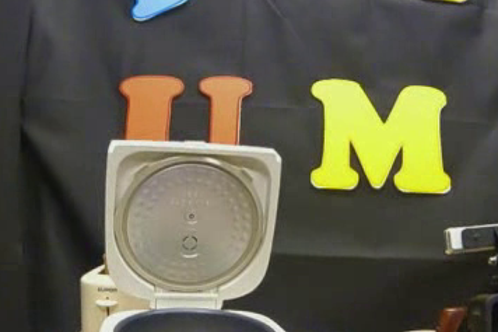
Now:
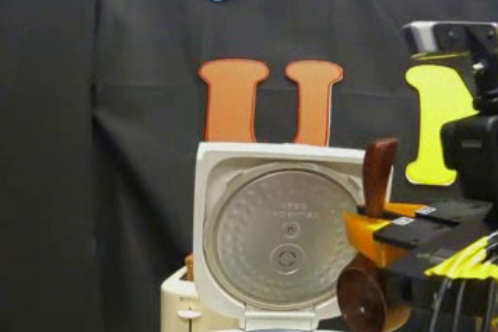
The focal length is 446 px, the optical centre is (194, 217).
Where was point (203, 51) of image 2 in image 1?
[124, 67]
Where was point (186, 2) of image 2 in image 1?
[111, 21]
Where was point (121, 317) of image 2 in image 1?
[45, 315]
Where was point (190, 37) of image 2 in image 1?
[113, 54]
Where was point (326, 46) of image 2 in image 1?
[238, 63]
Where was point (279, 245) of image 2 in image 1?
[181, 231]
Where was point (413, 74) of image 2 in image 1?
[318, 88]
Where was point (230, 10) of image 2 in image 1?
[150, 29]
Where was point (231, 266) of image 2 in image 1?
[140, 250]
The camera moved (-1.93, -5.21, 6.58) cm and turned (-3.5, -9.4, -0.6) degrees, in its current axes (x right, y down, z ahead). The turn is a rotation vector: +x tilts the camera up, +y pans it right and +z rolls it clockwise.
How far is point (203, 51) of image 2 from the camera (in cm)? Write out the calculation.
Same point in image 1: (124, 67)
Lens distortion: too large to triangulate
Depth by eye ~ 93.7 cm
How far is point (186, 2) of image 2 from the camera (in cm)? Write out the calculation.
Same point in image 1: (111, 21)
Lens distortion: too large to triangulate
Depth by eye ~ 92.5 cm
